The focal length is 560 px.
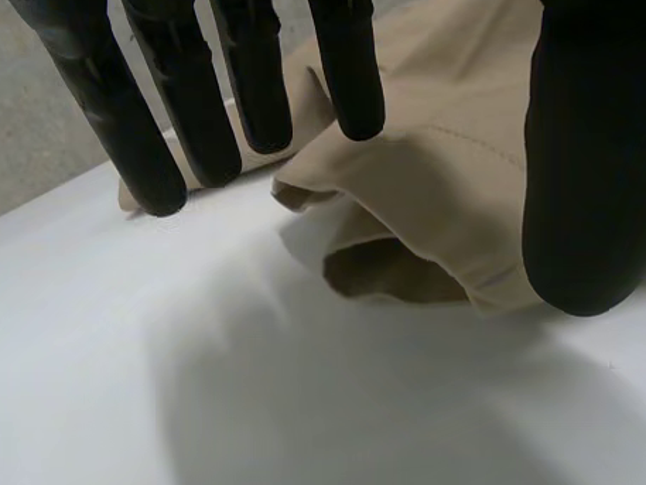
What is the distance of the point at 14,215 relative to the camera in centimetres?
55.4

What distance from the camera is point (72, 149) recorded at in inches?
23.44

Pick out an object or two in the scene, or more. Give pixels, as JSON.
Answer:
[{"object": "shorts", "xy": [451, 185]}]

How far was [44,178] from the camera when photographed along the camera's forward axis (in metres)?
0.595

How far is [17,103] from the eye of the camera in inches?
22.26

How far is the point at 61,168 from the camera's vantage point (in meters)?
0.598
